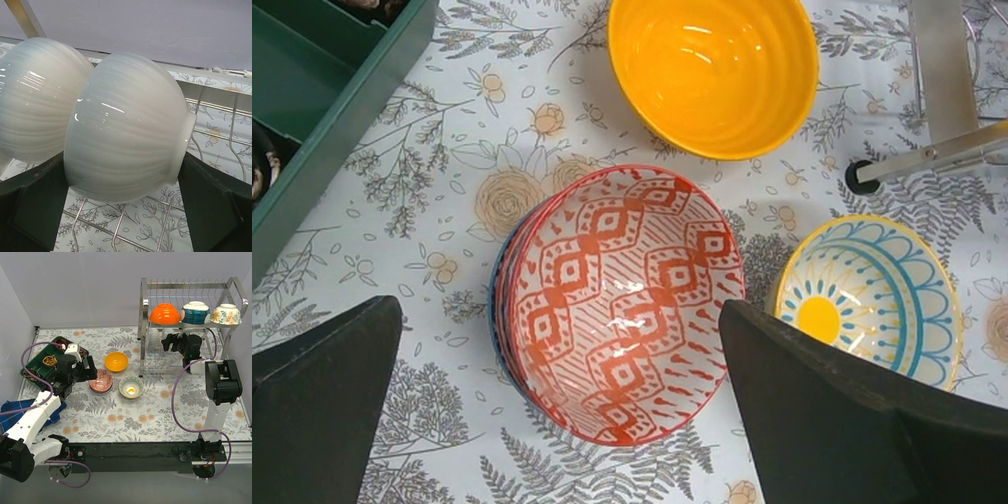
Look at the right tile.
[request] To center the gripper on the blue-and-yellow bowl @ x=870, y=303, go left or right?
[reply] right
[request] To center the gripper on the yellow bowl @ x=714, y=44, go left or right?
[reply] right
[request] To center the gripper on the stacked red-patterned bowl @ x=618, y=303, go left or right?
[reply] right
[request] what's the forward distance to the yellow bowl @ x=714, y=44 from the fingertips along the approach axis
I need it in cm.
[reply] approx. 22.6cm
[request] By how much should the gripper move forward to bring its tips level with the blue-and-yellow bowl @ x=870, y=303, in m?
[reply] approx. 0.110m
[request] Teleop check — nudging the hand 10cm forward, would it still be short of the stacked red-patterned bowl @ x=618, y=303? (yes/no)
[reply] no
